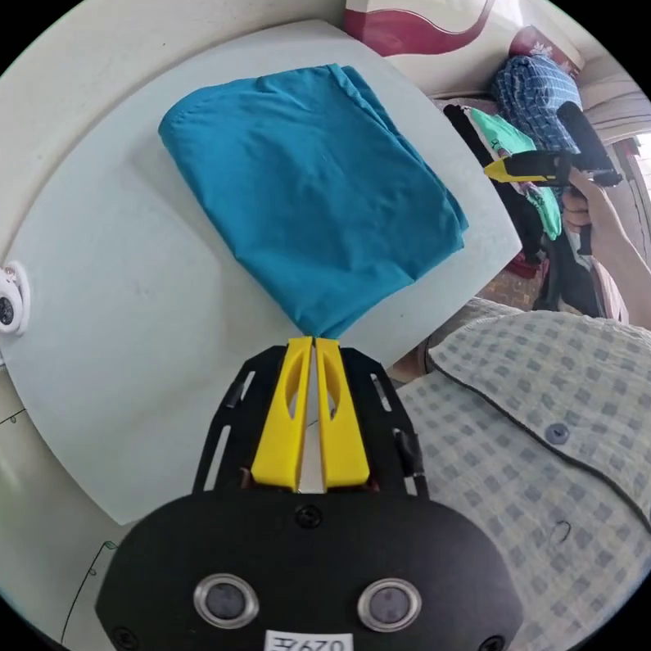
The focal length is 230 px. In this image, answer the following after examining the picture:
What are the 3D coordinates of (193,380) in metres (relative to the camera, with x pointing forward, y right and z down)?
(0.253, -0.164, 0.067)

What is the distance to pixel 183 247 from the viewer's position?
23.1 centimetres

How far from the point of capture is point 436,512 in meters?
0.04

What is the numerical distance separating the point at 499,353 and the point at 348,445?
0.22 m

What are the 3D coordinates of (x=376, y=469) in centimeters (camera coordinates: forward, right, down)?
(6.0, 1.6, 4.3)

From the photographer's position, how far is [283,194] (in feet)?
0.77

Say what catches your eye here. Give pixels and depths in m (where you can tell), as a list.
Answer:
- worktop (110, 331)
- blue shirt (314, 191): 0.236 m

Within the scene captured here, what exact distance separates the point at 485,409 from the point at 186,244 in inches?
14.33

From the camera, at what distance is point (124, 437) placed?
24.2 cm

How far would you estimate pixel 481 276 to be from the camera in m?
0.30

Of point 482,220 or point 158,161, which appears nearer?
point 158,161

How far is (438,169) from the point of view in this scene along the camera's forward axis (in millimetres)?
261

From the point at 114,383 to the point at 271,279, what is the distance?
27.2 cm

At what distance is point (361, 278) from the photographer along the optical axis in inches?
10.12

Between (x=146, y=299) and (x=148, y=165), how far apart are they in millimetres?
182

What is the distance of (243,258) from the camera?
9.42 inches
